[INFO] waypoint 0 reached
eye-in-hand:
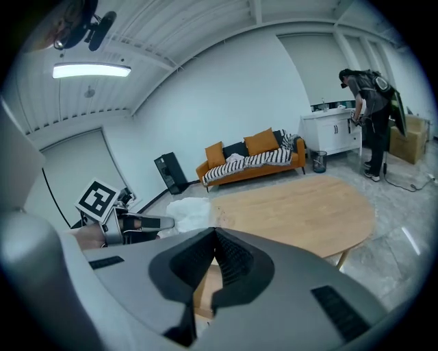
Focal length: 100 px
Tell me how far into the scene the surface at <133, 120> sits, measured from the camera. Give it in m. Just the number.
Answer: 2.41
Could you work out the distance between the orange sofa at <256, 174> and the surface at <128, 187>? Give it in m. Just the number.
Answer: 3.06
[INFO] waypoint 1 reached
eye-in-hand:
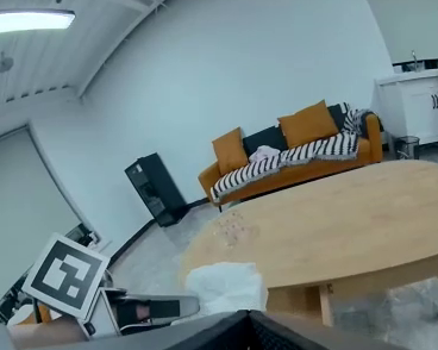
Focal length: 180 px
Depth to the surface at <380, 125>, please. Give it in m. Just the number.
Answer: 1.10
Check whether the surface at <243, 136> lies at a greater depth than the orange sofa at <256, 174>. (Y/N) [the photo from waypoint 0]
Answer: Y
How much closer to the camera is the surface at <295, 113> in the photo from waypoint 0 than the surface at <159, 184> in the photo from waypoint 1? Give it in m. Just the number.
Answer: 1.25
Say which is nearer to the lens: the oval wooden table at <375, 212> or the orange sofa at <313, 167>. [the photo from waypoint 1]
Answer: oval wooden table
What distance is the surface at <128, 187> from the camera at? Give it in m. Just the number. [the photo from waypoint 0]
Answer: 2.28
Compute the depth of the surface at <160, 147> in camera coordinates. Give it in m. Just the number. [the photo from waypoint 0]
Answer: 2.61
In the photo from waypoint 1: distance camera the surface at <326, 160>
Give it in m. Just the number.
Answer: 1.31
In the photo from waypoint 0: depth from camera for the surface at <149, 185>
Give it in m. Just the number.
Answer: 2.70
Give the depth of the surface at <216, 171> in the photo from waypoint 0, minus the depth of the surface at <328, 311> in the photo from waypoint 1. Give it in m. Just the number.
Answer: 1.53
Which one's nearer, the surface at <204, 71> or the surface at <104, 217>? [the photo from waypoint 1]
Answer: surface at <204, 71>
